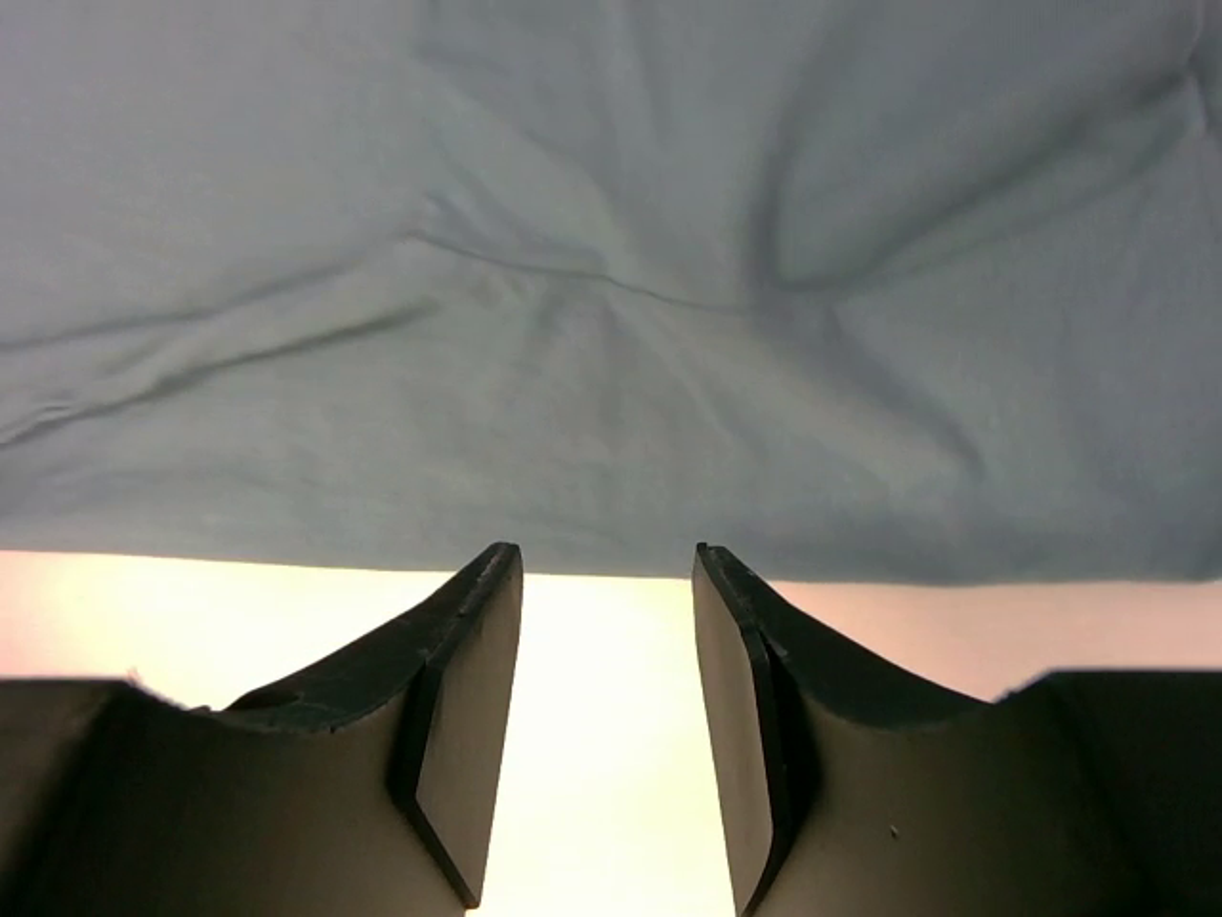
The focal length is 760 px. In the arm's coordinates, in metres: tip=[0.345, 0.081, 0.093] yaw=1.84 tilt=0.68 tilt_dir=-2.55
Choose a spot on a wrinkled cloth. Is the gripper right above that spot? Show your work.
Wrinkled cloth: at (611, 287)
Going straight down, the gripper lands at: (685, 456)
Offset right in the picture ≈ -0.025 m
Offset up in the picture ≈ 0.053 m
Picture right, in the arm's axes = (cos(yaw), sin(yaw)) = (cos(1.84), sin(1.84)) = (-0.266, 0.964)
Picture up, in the arm's axes = (-sin(yaw), cos(yaw)) = (-0.964, -0.266)
Move = offset right · picture right + offset up · picture up = -0.025 · (-0.266, 0.964) + 0.053 · (-0.964, -0.266) = (-0.044, -0.038) m
New position = tip + move = (0.345, 0.081) + (-0.044, -0.038) = (0.301, 0.043) m
Distance to move = √((-0.044)² + (-0.038)²) = 0.058 m
Lined up (within 0.02 m)? 0.058 ≥ 0.02, so no
